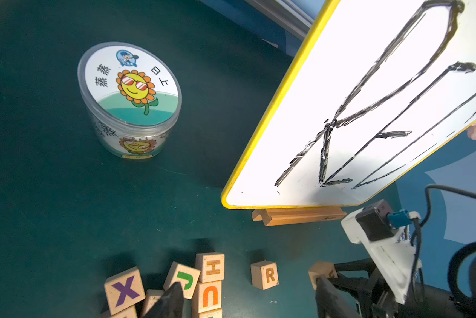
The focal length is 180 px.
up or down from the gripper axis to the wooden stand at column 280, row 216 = Down.
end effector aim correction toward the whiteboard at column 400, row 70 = Right: 5.1 inches, up: 3.7 inches.
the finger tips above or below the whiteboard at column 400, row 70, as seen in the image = Below.
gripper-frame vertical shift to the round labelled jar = Up: 3.1 inches.
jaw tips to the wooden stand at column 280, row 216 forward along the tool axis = 6.0 inches.
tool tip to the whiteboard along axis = 4.6 inches.
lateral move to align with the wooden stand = Right: 1.8 inches.
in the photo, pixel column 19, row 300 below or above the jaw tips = Below.
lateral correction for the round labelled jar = Left.
